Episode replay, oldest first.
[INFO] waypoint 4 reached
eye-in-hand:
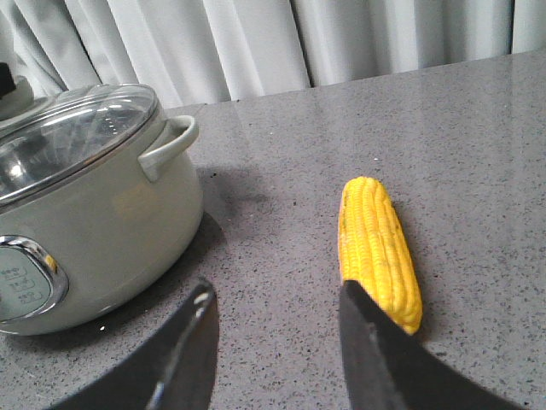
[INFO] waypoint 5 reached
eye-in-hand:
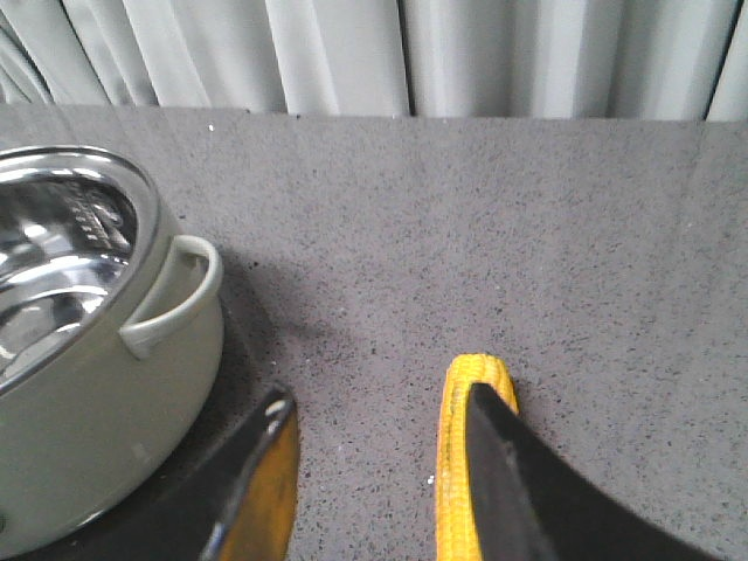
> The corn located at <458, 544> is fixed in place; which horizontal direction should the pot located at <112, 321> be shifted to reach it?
right
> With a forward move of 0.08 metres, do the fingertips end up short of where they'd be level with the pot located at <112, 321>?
yes
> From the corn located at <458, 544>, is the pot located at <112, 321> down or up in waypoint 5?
up
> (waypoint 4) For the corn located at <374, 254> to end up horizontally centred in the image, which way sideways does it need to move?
left
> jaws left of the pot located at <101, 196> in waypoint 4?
no
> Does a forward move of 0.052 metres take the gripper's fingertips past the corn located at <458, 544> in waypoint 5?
no
